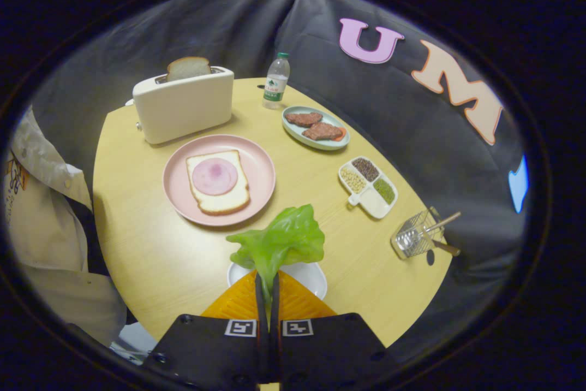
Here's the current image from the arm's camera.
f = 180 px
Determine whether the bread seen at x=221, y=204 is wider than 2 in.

Yes

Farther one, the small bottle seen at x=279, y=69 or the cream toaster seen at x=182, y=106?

small bottle

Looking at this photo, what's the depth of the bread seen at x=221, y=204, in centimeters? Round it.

27

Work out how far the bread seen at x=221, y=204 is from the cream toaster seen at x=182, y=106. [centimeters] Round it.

24

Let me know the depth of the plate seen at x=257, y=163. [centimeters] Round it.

34

